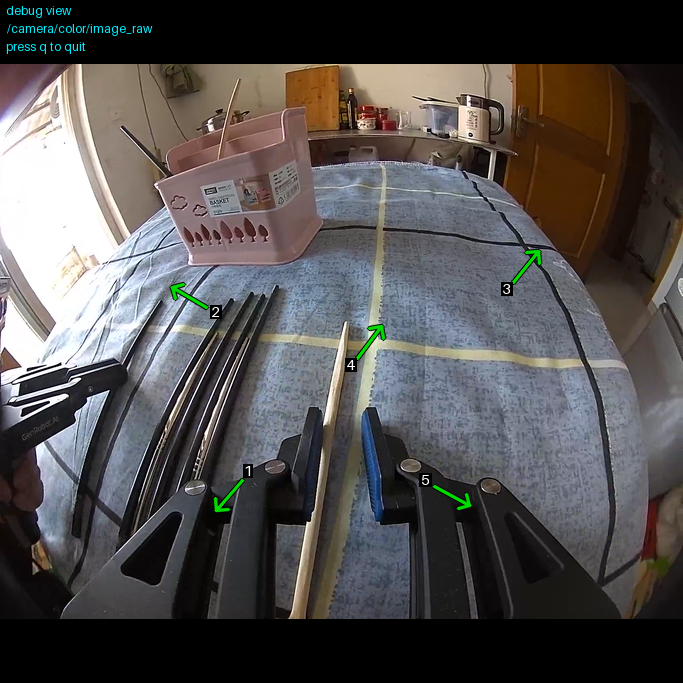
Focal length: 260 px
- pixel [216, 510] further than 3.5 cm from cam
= Yes
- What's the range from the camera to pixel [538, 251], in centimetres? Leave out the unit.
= 21.1
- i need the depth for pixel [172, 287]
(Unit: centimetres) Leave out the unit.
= 23.1
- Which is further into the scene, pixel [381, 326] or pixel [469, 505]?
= pixel [381, 326]
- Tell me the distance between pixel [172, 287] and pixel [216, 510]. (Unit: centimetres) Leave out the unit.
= 24.7
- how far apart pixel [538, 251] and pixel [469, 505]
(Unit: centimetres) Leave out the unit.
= 28.0
